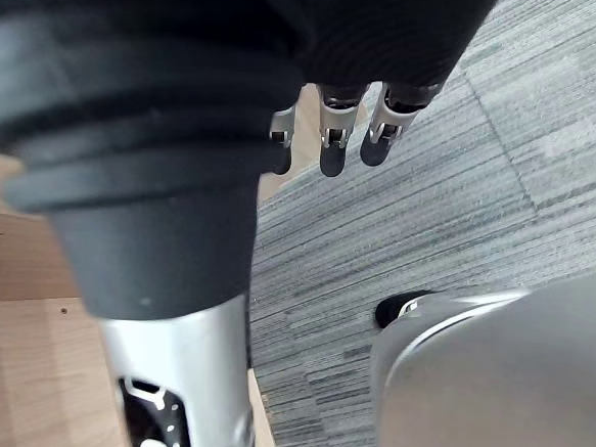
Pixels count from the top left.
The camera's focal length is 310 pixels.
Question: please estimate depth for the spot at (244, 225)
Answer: 6.1 cm, roughly.

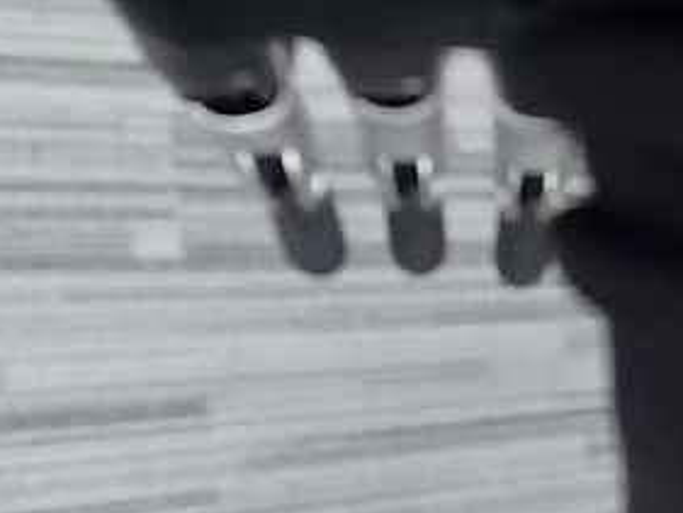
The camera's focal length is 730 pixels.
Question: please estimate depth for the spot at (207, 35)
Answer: 8.0 cm, roughly.

